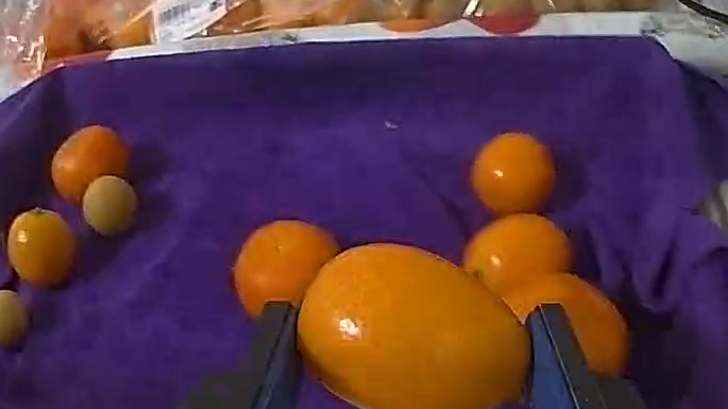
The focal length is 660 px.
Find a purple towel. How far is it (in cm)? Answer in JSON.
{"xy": [361, 142], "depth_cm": 29.5}
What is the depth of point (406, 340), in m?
0.100
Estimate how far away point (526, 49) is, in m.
0.279
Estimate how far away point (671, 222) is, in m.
0.198
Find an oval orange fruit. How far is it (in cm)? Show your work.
Location: (515, 166)
Edge pixels: (470, 177), (554, 169)
Apparent size = √((554 - 470)² + (177 - 169)²) = 84 px
Physical size ≈ 3.1 cm
Depth = focal length × physical size / apparent size = 660 × 3.1 / 84 = 24.4 cm
